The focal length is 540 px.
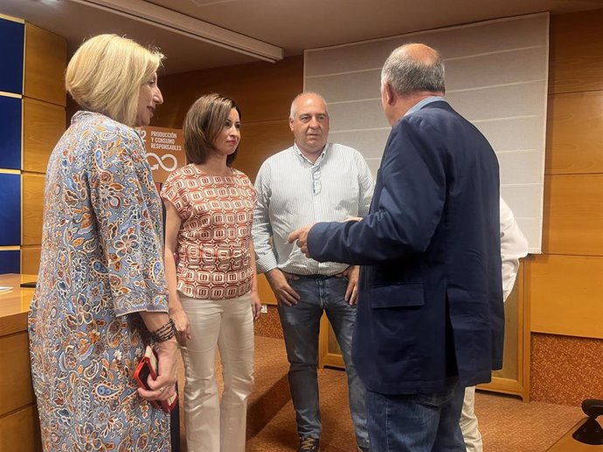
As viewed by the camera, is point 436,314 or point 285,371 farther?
point 285,371

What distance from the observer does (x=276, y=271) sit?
7.33 ft

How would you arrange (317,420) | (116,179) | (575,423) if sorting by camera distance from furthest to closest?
(575,423)
(317,420)
(116,179)

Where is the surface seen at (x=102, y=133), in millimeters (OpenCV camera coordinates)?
(-396, -185, 1079)

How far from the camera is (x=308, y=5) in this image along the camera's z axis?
9.43ft

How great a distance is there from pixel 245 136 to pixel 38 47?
1.44 metres

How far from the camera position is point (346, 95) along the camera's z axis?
139 inches

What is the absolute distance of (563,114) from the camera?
300 cm

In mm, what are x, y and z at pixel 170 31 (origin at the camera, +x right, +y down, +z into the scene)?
(-791, -1177, 3283)

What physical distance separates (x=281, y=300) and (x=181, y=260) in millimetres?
538

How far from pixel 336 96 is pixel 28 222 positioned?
2.11 m

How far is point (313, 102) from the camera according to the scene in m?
2.31

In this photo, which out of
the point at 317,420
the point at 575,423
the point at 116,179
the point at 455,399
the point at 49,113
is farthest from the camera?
the point at 49,113

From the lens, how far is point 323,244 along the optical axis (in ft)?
4.12

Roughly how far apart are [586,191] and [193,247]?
2242mm

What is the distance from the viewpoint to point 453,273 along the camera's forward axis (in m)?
1.17

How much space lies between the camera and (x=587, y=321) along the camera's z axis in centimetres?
296

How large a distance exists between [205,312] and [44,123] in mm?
2295

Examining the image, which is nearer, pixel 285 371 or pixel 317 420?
pixel 317 420

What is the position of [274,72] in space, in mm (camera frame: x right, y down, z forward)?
(-189, -1086, 3842)

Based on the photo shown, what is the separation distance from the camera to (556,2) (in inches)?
110

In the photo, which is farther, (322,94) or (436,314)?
(322,94)

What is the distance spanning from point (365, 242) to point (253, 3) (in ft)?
6.99
